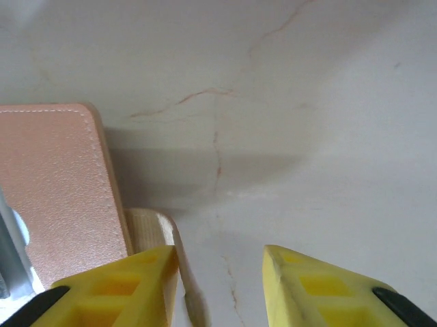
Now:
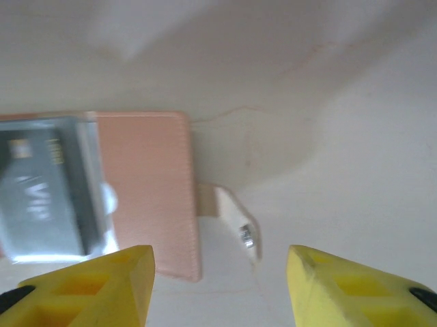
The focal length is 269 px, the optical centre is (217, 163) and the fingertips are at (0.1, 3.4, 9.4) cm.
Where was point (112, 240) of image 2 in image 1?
[37, 277]
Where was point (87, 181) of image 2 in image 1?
out of view
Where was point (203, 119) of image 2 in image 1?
[147, 111]
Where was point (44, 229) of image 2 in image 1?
out of view
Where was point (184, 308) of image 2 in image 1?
out of view
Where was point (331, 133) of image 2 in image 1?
[338, 124]
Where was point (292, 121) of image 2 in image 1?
[280, 109]
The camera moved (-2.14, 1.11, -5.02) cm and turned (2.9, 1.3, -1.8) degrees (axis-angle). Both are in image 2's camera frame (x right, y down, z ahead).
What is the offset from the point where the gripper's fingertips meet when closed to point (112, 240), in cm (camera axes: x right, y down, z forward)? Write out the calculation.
Match in image 1: (37, 277)
Lens distortion: small
With the camera's turn undone = (37, 277) rotated by (-2.9, -1.3, 1.8) degrees = (20, 289)
Disparity in x = 20 - 112 = -92 px
Pixels from centre = 20 - 217 = -197 px
Depth = (focal length * move right - pixels from centre * move ahead) / disparity = (269 * (-2.14) - (-197) * (-5.02)) / (-92) = (-575.66 - 988.94) / (-92) = -1564.6 / (-92) = 17.0 cm
Right of the camera = (x - centre x) * depth / focal length = (112 - 217) * 17.0 / 269 = -6.6 cm
Down from the camera = (y - centre y) * depth / focal length = (240 - 163) * 17.0 / 269 = 4.9 cm
From the fingertips = (right, down, depth) - fingertips = (-6.6, 4.9, 17.0) - (0.1, 3.4, 9.4) = (-6.7, 1.5, 7.6) cm
Between the fingers? no
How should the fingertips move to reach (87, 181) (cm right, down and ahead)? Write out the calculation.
Match in image 1: out of view, so can't triangulate
Estimated depth ≈ 16.6 cm
Right of the camera = (x - centre x) * depth / focal length = (87 - 217) * 16.6 / 269 = -8.0 cm
Down from the camera = (y - centre y) * depth / focal length = (181 - 163) * 16.6 / 269 = 1.1 cm
From the fingertips = (right, down, depth) - fingertips = (-8.0, 1.1, 16.6) - (0.1, 3.4, 9.4) = (-8.1, -2.3, 7.2) cm
Between the fingers? no
